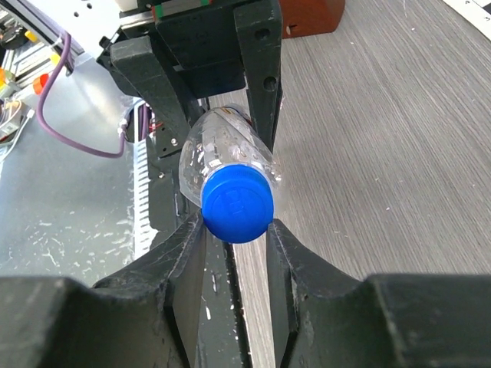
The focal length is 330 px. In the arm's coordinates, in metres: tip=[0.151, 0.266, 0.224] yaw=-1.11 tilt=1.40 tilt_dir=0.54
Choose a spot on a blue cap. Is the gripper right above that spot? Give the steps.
Blue cap: at (238, 203)
Going straight down, the gripper lands at: (236, 222)
Offset right in the image ~ 0.008 m
Offset up in the image ~ 0.000 m
Image right, in the arm's axes = (cos(yaw), sin(yaw)) = (cos(-1.11), sin(-1.11)) = (0.445, -0.896)
Image up, in the arm's axes = (-sin(yaw), cos(yaw)) = (0.896, 0.445)
Move = offset right * image right + offset up * image up = 0.008 * (0.445, -0.896) + 0.000 * (0.896, 0.445) = (0.004, -0.007) m
New position = tip + move = (0.151, 0.266) + (0.004, -0.007) = (0.155, 0.259) m
Length of the move = sqrt(0.004**2 + (-0.007)**2) = 0.008 m
Lined up (within 0.02 m)? 0.008 < 0.02, so yes
